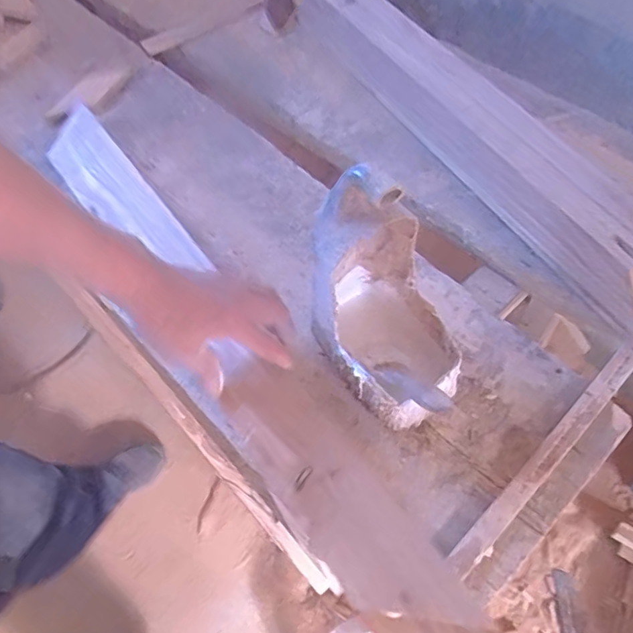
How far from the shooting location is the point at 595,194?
0.573 m

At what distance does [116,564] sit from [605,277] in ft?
3.531

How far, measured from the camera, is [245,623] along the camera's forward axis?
41.32 inches

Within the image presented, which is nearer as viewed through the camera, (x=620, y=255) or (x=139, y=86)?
(x=620, y=255)

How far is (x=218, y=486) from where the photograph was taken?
1197 millimetres

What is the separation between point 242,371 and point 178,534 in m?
0.786

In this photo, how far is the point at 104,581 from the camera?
1105 millimetres

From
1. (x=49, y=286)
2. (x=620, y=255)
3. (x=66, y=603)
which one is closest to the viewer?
(x=620, y=255)

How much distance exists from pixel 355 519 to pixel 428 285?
0.292 meters

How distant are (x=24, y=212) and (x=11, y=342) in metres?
1.176

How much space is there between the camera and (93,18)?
40.50 inches

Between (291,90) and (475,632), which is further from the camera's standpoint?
(291,90)

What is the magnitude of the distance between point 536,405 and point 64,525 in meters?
0.721

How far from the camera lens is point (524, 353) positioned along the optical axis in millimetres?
560

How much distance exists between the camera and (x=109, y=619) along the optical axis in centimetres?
107.3

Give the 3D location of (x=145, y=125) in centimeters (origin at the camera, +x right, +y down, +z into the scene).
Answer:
(-25.3, -28.3, 82.1)

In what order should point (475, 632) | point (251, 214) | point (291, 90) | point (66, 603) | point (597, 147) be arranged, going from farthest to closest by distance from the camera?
point (66, 603) > point (291, 90) > point (597, 147) > point (251, 214) > point (475, 632)

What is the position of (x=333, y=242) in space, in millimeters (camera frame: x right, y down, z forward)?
(14, -58, 424)

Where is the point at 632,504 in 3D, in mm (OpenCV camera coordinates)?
(677, 404, 1098)

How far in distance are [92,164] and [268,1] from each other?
1.591 ft

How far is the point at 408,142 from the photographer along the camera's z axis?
789 mm

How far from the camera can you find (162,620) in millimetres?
1062

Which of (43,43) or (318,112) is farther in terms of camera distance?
(43,43)
